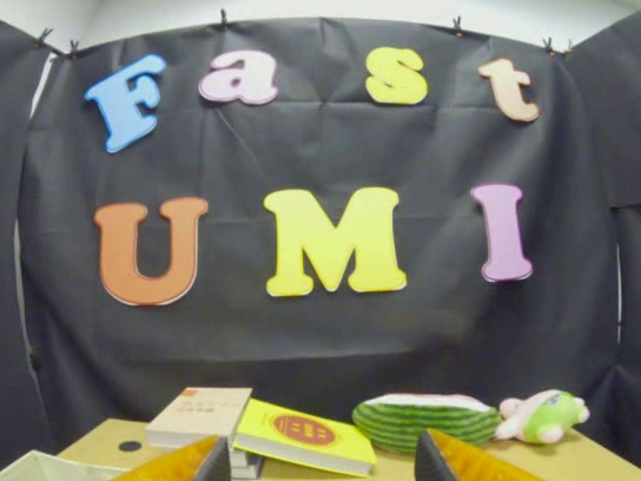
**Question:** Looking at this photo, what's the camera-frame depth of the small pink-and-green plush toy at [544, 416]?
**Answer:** 57.6 cm

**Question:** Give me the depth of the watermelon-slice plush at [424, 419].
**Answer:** 62.9 cm

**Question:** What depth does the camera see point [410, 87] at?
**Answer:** 99.7 cm

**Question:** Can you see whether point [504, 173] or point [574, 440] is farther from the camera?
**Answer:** point [504, 173]

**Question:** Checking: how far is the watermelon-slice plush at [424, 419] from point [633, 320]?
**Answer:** 74.4 cm

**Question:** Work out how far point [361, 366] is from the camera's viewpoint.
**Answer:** 88.7 cm

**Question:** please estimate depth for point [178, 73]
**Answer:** 100.5 cm

